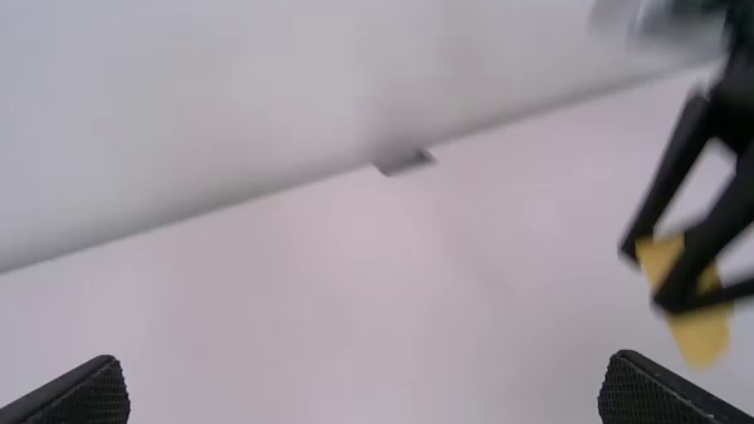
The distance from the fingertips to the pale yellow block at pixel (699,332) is seven inches.
